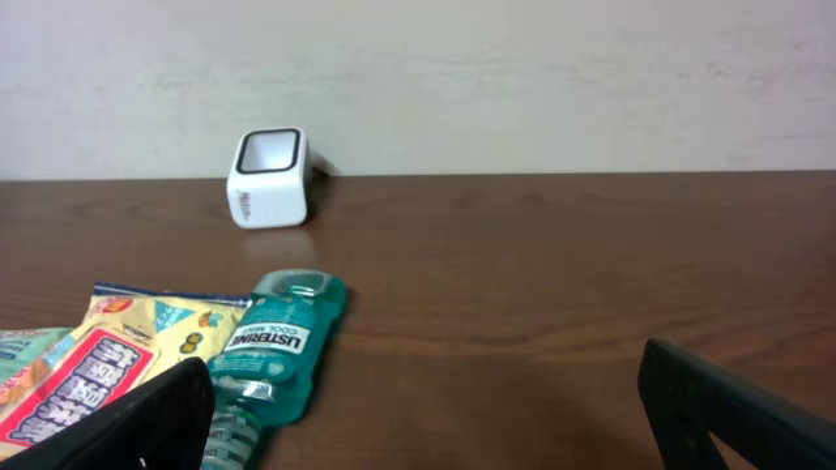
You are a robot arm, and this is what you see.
**need to line the fingers up with the snack bag @ [140, 333], which way, left or right?**
left

**Would a 10 inches advance of the TCP along its approach vector fall short of the snack bag @ [140, 333]? Write 1 for yes and 0 for no.**
0

